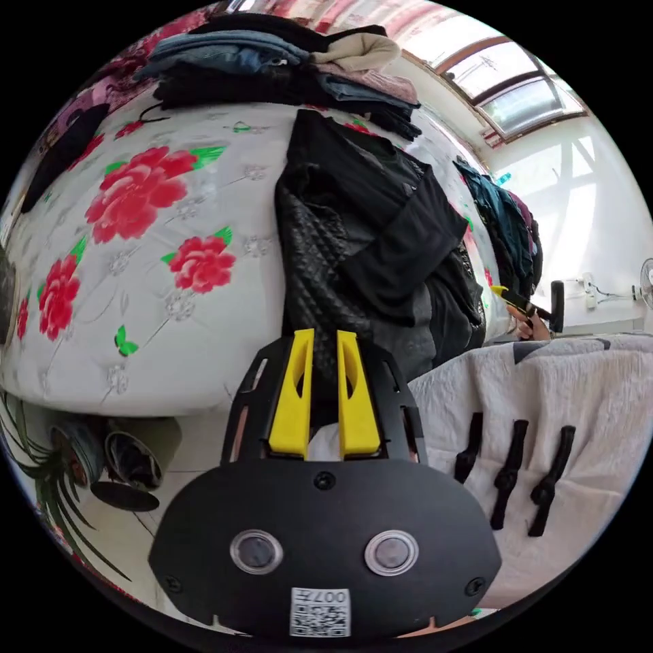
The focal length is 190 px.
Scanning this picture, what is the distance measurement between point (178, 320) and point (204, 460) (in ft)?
3.150

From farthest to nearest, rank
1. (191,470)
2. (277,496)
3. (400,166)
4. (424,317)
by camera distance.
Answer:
(191,470) → (400,166) → (424,317) → (277,496)

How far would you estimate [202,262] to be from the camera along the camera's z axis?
175mm

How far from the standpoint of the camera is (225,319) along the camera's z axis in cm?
17.8

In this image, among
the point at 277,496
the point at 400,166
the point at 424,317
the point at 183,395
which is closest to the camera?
the point at 277,496

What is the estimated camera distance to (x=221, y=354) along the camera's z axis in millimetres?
174

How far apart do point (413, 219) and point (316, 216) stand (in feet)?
0.665

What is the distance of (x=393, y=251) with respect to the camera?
10.39 inches

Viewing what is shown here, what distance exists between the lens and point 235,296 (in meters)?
0.186

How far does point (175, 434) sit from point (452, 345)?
3.508ft

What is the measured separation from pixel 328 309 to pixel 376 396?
0.432 ft

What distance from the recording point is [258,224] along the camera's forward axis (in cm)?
20.5

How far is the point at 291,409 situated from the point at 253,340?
0.133m

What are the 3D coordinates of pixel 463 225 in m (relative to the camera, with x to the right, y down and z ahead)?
(0.342, -0.269, 0.365)

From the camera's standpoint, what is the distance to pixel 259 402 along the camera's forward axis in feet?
0.242

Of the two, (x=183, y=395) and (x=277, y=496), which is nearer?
(x=277, y=496)

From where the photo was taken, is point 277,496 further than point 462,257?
No

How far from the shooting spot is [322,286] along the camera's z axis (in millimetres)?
198

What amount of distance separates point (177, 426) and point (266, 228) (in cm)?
96.9

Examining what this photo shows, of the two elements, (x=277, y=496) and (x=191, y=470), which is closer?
(x=277, y=496)

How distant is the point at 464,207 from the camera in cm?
47.9

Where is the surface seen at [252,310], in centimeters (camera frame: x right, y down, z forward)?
(-8.0, -2.3, 19.1)

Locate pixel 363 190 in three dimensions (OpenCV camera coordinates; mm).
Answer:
(58, -230, 259)
